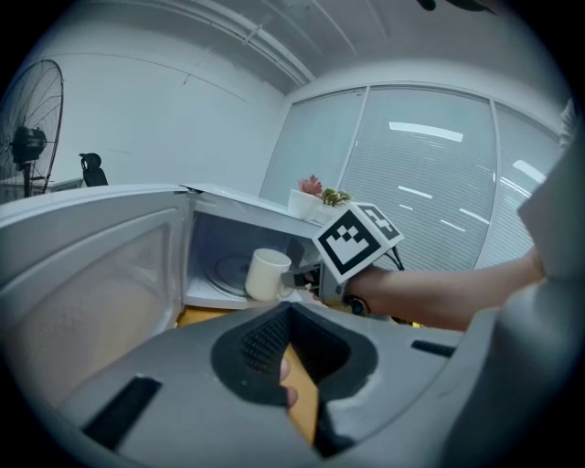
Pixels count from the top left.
Let me check the distance from the spot at pixel 336,157 to the spot at pixel 229,151. Report lengths in cm. A rough figure will do. Reply in plain English.

From the spot at pixel 336,157 to the spot at pixel 229,151 it is 126 cm.

What's the distance from my viewpoint to the spot at pixel 337,256 in cm? A rough figure will do. Reply in plain English.

In camera coordinates, the spot at pixel 337,256 has a depth of 14 cm.

what's the real distance the spot at pixel 323,213 to the spot at pixel 226,225
Report lengths in cm. A rough figure will do. Reply in plain English.

A straight line from the spot at pixel 323,213 to the spot at pixel 226,225 would be 33 cm long.

